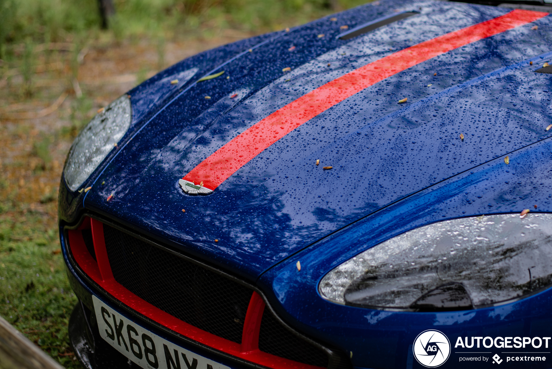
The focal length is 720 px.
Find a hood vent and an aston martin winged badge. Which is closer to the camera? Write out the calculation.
Hood vent: at (374, 25), depth ≈ 257.0 cm
Aston martin winged badge: at (193, 188), depth ≈ 195.7 cm
Compare the depths: 195.7 < 257.0
Closer to the camera: aston martin winged badge
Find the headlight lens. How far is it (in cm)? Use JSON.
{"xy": [96, 142], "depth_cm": 234.2}
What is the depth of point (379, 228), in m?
1.762
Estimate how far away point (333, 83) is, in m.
2.215
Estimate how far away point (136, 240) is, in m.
1.976
